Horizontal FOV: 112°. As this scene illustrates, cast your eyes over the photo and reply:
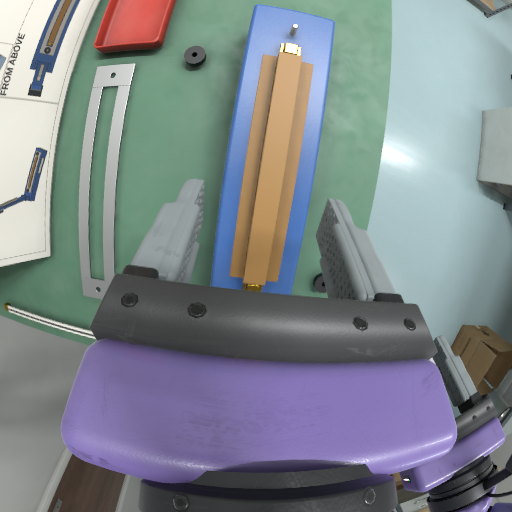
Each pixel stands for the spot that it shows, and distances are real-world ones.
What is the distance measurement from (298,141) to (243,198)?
73mm

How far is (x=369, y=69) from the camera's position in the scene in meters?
0.248

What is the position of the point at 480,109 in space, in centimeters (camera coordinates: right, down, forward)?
(133.7, -87.2, 96.9)

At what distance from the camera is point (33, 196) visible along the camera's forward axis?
24.6cm

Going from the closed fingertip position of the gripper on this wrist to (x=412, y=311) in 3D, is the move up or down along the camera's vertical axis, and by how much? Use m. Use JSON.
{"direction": "down", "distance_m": 0.045}

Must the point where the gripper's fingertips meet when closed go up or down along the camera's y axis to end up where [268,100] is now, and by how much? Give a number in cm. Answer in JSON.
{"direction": "up", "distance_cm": 11.2}

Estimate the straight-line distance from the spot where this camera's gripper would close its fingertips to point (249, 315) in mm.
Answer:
98

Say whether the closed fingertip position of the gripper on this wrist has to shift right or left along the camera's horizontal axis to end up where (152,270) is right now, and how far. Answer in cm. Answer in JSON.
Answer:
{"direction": "left", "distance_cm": 3.8}

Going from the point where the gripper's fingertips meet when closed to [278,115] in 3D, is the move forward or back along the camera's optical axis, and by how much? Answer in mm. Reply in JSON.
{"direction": "forward", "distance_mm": 49}

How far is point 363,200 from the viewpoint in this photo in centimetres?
30.0

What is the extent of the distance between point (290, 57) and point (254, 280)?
21.0 centimetres

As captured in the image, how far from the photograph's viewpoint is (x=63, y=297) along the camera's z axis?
319mm

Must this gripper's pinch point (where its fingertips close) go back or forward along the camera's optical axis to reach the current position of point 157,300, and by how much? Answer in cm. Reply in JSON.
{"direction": "back", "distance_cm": 8.9}

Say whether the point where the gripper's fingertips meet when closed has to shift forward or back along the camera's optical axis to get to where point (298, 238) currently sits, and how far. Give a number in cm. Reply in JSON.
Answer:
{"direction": "forward", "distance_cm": 9.8}

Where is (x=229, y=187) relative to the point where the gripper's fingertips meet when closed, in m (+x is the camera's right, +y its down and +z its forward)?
(-0.029, -0.034, 0.080)

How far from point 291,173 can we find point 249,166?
38 mm

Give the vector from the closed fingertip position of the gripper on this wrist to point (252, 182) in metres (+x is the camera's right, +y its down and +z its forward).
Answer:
(-0.008, -0.038, 0.078)

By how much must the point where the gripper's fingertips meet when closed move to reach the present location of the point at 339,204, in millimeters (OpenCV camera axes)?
(42, -1, -12)

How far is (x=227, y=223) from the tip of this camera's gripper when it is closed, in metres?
0.095

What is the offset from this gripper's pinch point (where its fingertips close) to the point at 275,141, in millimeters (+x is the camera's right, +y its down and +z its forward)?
(12, -69, 56)
